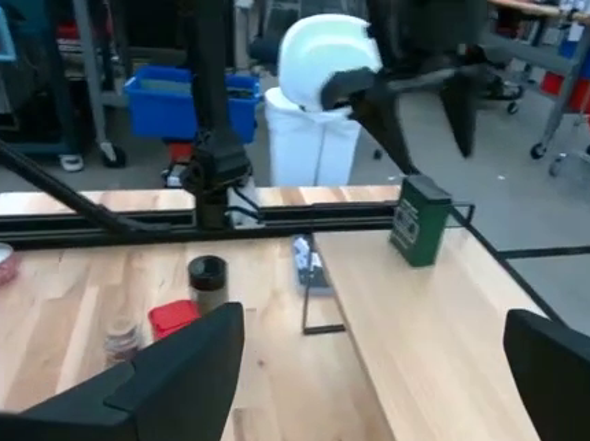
A guess about which side of the dark green block at pixel (x=426, y=200) the black-lidded jar is on turned out correct. Which side was guessed, left or right?
Answer:
left
If the photo were a map with north at the top, would the black-lidded jar be south of the dark green block at pixel (x=426, y=200)?
Answer:
yes
Sweeping your eyes across this photo in one direction, from which side, right or left, should you start so that the black-lidded jar is seen before the dark green block at pixel (x=426, y=200)?
Answer:
left
